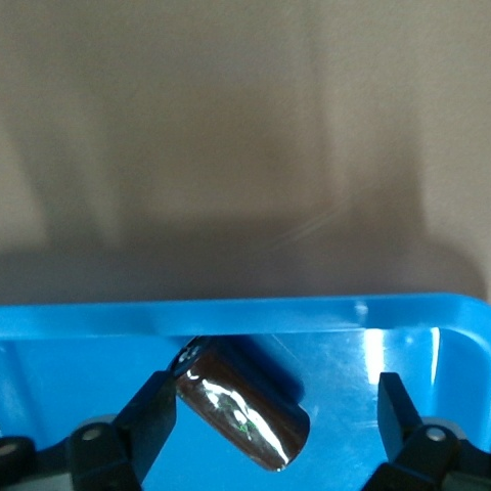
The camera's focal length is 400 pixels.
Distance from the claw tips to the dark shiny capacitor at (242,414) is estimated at 1.5 centimeters.
